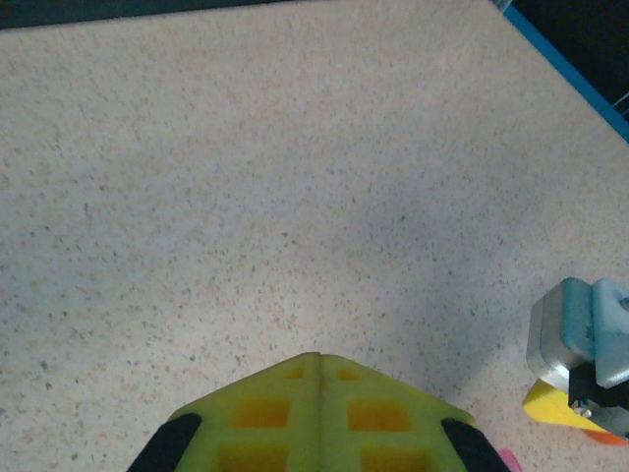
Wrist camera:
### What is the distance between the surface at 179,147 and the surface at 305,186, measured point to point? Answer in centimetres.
10.5 cm

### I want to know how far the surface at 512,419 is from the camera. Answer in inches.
11.0 in

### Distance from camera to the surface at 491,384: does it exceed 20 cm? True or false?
true

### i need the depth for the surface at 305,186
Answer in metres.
0.321 m

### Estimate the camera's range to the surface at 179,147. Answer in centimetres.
30.3 cm

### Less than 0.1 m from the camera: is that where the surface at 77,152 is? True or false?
false

